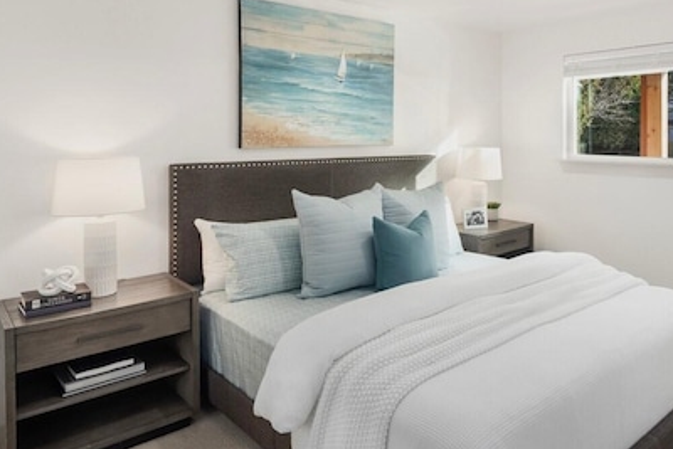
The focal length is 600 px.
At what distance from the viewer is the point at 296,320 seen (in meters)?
2.60

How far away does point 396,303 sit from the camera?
7.94 ft

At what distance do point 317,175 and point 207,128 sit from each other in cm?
70

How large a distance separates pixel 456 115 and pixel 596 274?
6.64 feet

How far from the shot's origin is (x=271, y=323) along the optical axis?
102 inches

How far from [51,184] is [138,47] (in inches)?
30.6

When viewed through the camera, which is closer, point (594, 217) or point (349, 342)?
point (349, 342)

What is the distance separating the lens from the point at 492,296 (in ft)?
8.33

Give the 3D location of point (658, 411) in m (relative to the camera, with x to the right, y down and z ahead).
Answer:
(1.19, 0.69, 2.08)

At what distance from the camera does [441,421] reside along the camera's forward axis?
5.40ft

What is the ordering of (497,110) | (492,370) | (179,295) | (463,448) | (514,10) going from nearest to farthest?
1. (463,448)
2. (492,370)
3. (179,295)
4. (514,10)
5. (497,110)

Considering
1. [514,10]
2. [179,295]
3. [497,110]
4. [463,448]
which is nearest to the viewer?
[463,448]

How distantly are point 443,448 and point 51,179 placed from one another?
86.4 inches

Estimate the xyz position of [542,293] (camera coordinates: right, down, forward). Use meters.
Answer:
(0.92, 0.31, 2.57)

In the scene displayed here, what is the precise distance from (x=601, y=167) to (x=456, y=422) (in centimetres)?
312

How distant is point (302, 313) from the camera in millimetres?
2683

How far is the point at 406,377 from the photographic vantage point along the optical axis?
73.0 inches

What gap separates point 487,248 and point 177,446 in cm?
238

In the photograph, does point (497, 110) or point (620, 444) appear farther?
point (497, 110)

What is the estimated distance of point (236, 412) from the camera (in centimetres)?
274

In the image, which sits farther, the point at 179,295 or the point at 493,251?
the point at 493,251

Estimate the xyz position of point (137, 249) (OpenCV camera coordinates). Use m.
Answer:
(-0.99, 0.13, 3.16)

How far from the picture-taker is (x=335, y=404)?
6.38 ft
